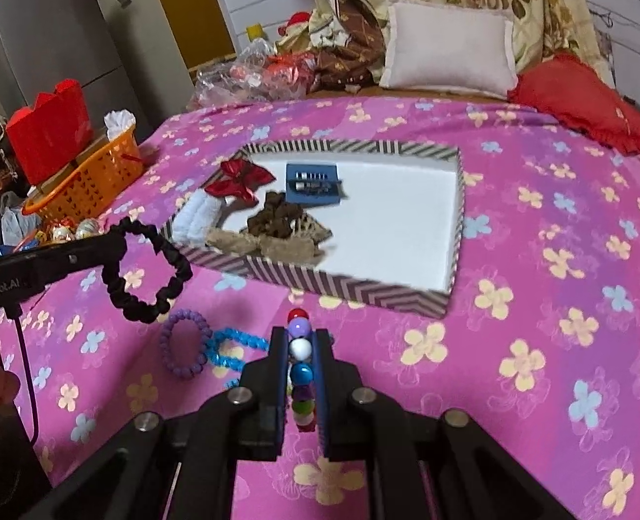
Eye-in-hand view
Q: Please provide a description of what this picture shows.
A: A black gripper holds a string of colourful beads above a floral-covered bed, on which rest a shallow tray of hair accessories, an orange basket and other bracelet-like items, while a second gripper at the left holds a black band.
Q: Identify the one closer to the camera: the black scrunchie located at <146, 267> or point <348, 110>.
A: black scrunchie located at <146, 267>
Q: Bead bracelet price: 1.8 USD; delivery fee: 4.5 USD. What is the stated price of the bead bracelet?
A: 1.8 USD
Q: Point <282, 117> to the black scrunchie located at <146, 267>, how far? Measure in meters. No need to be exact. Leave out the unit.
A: 0.46
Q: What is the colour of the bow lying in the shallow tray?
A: The bow is dark red.
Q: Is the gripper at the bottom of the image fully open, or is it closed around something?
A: The gripper is closed around a multicoloured beaded item.
